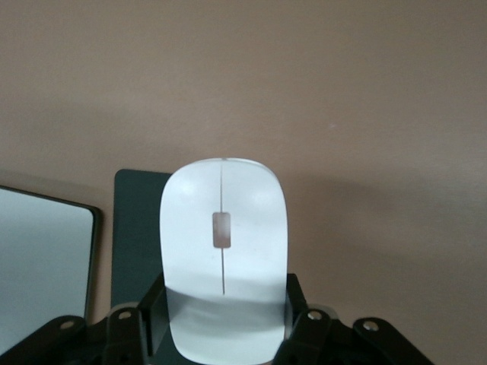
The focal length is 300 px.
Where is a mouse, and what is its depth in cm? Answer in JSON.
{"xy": [224, 216], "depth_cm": 12.3}
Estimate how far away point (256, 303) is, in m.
0.133
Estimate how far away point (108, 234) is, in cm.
30.2
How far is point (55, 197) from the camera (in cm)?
30.5
